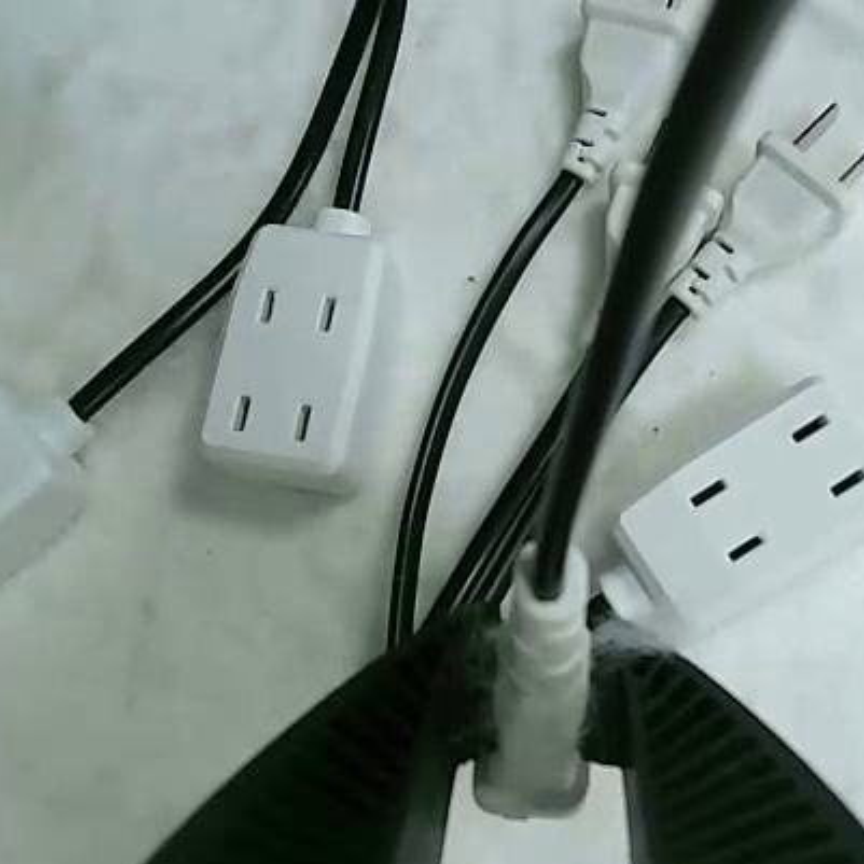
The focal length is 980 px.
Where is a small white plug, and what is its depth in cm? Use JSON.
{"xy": [791, 199], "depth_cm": 19.9}
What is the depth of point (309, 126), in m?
0.22
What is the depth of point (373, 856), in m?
0.09
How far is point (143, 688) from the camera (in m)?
0.19
